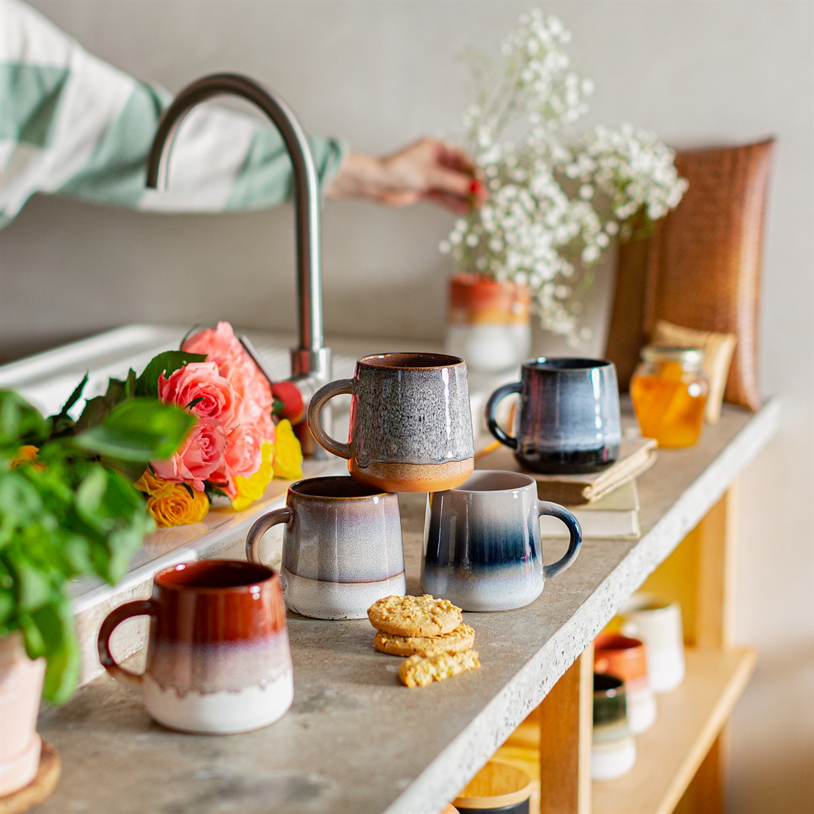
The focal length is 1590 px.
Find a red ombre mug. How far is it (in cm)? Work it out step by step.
Location: (210, 648)
Endpoints: (166, 568), (256, 728)
Size in the image = sqrt((256 - 166)^2 + (728 - 568)^2) = 184 px
Real size: about 10.7 cm
Depth = focal length * real size / size in the image = 1590 * 10.7 / 184 = 92.5 cm
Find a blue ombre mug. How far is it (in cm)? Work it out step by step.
Location: (491, 543)
Endpoints: (420, 578), (562, 507)
Size in the image = sqrt((562 - 420)^2 + (578 - 507)^2) = 159 px
Real size: about 10.9 cm
Depth = focal length * real size / size in the image = 1590 * 10.9 / 159 = 109.0 cm
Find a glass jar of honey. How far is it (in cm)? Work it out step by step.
Location: (670, 394)
Endpoints: (667, 346), (673, 446)
Size in the image = sqrt((673 - 667)^2 + (446 - 346)^2) = 100 px
Real size: about 9.7 cm
Depth = focal length * real size / size in the image = 1590 * 9.7 / 100 = 154.2 cm
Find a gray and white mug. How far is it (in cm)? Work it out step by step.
Location: (403, 422)
Endpoints: (311, 399), (472, 439)
Size in the image = sqrt((472 - 311)^2 + (439 - 399)^2) = 166 px
Real size: about 11.3 cm
Depth = focal length * real size / size in the image = 1590 * 11.3 / 166 = 108.2 cm
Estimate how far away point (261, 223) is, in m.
2.000
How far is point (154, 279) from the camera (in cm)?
208.0
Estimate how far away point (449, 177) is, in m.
1.800
